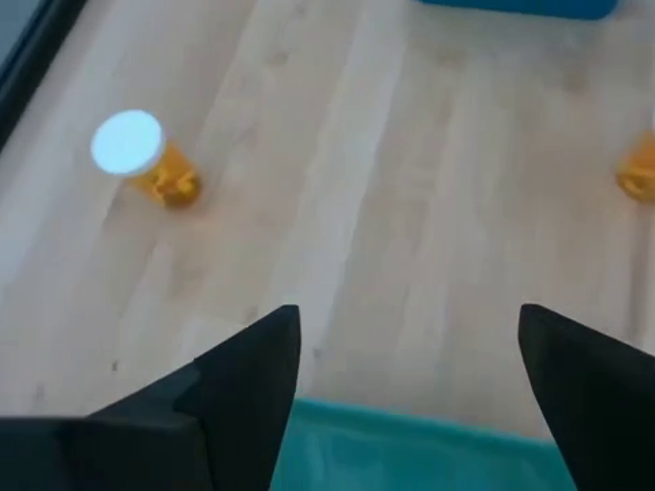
### What is the length of the small amber bottle at 137,154 at its widest or tallest, whichever is longer? Use cm. No need to be exact.
7

### What distance separates the small amber bottle at 137,154 from the camera? Use cm. No need to be exact.
27

### Quick check: width of the small amber bottle at 137,154? Use cm. No need to be exact.
4

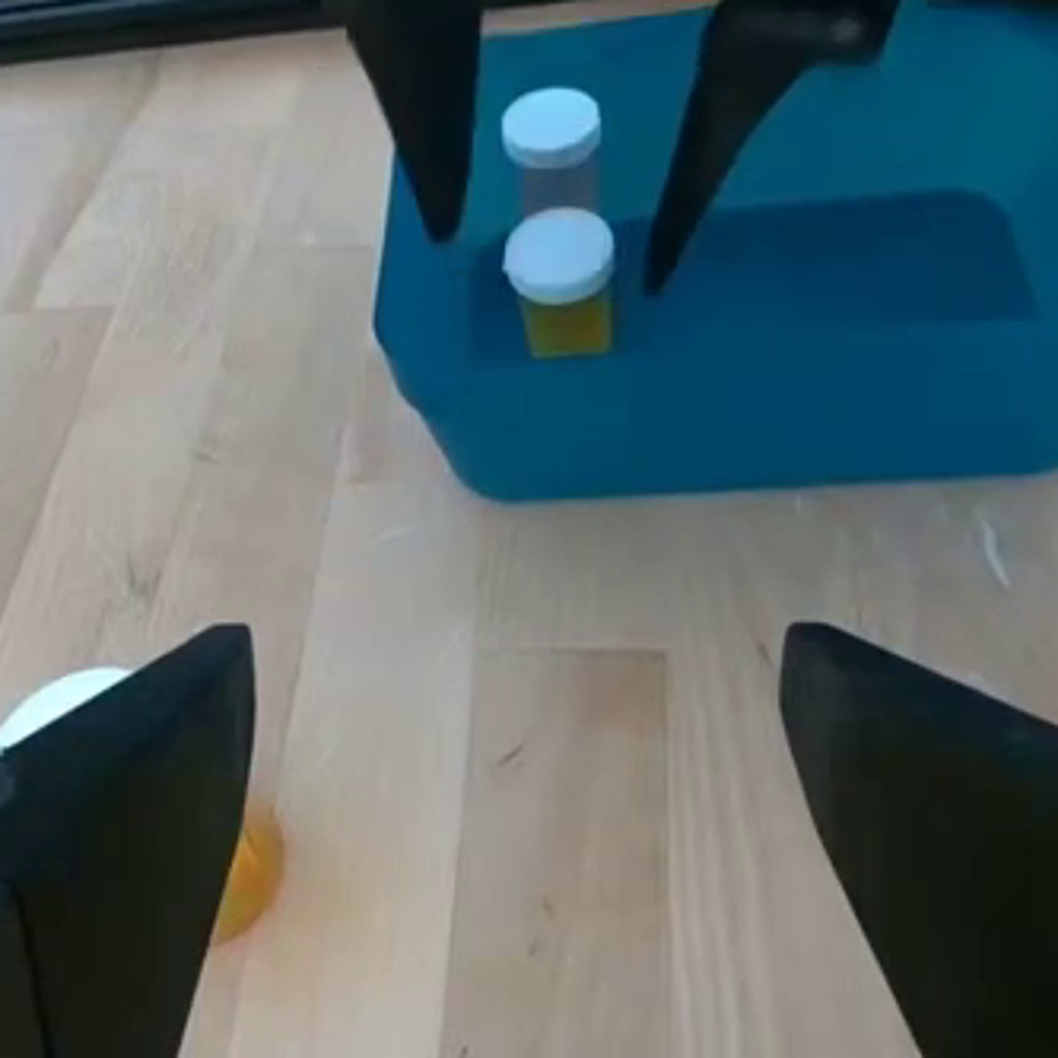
### What distance separates the cap at 560,246 from the camera? Use cm. No need to be exact.
25

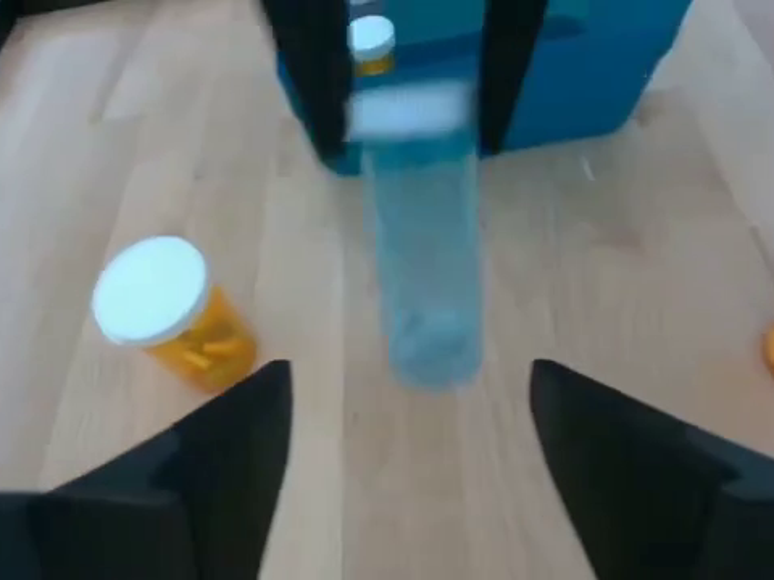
### What distance separates the blue bin at 597,57 from the camera? Use cm. No need to be exact.
23

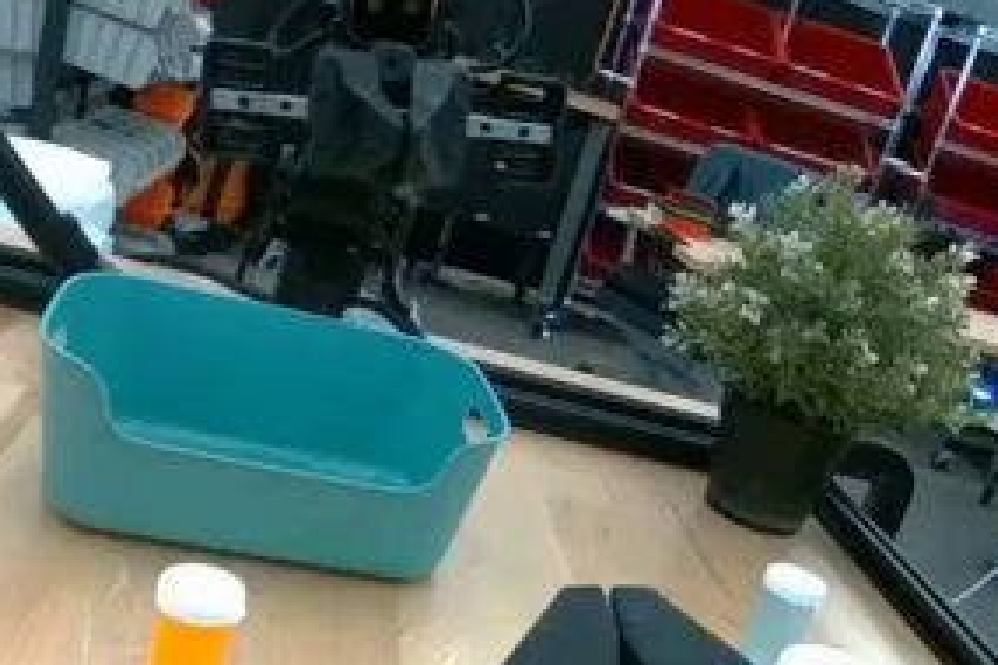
### What distance separates the blue bin at 250,390 from the camera? Use cm. No need to be exact.
59

